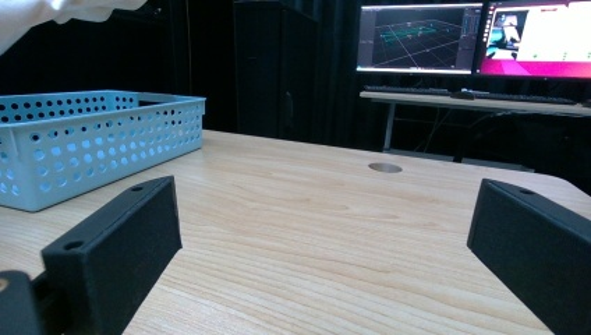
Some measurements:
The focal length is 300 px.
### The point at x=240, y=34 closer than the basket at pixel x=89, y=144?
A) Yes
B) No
B

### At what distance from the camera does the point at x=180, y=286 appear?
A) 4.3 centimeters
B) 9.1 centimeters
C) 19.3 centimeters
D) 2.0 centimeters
C

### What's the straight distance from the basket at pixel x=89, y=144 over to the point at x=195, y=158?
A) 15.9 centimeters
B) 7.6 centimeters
A

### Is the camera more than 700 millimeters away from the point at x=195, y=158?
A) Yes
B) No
B

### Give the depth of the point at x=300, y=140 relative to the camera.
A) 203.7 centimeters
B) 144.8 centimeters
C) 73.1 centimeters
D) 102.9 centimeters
A

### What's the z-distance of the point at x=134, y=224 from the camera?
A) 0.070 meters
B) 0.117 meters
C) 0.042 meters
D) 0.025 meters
A

